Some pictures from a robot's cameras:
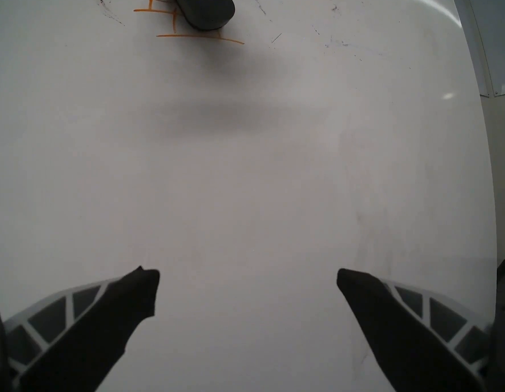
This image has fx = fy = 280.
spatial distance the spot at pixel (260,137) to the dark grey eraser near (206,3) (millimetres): 152
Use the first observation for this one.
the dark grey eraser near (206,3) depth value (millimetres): 267
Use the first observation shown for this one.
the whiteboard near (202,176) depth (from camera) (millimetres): 288
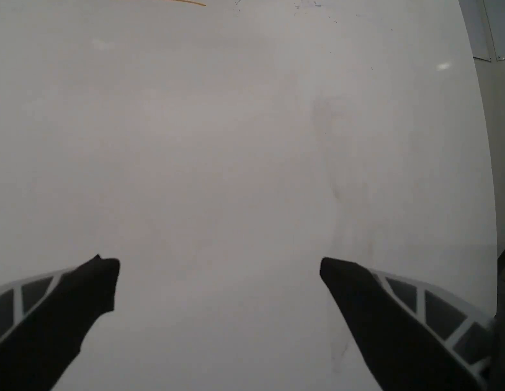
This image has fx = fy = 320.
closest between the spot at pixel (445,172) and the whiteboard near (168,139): whiteboard near (168,139)
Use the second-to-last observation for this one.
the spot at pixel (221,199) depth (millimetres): 299
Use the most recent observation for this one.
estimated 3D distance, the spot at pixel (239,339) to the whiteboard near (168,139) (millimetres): 211
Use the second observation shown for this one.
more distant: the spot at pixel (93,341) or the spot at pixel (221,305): spot at pixel (221,305)
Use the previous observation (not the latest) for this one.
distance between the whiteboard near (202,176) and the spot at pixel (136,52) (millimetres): 139
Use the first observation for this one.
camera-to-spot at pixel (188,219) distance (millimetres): 278
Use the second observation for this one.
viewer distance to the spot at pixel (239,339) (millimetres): 316
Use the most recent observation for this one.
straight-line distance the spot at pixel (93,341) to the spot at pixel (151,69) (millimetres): 235
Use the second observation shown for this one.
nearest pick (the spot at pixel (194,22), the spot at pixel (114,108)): spot at pixel (114,108)
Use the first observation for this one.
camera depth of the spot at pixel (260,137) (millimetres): 329
